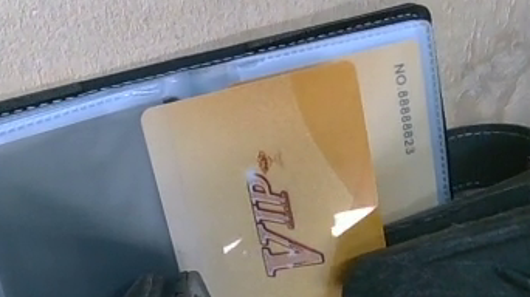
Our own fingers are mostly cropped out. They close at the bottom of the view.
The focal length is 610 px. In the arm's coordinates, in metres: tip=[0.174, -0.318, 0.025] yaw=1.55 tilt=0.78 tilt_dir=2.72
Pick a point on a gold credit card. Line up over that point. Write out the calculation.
Gold credit card: pixel (261, 163)
Spot straight below the gripper: (150, 270)
Error right in the picture ≈ 0.022 m
Error up in the picture ≈ 0.029 m
Picture right, in the arm's axes = (cos(yaw), sin(yaw)) = (cos(1.55), sin(1.55)) = (0.021, 1.000)
Picture up, in the arm's axes = (-sin(yaw), cos(yaw)) = (-1.000, 0.021)
Move = error right · picture right + error up · picture up = 0.022 · (0.021, 1.000) + 0.029 · (-1.000, 0.021) = (-0.029, 0.023) m
Target = tip + move = (0.174, -0.318) + (-0.029, 0.023) = (0.145, -0.295) m
Length of the move = √((-0.029)² + 0.023²) = 0.037 m
Lined up to begin with (within 0.02 m)? 0.037 ≥ 0.02, so no
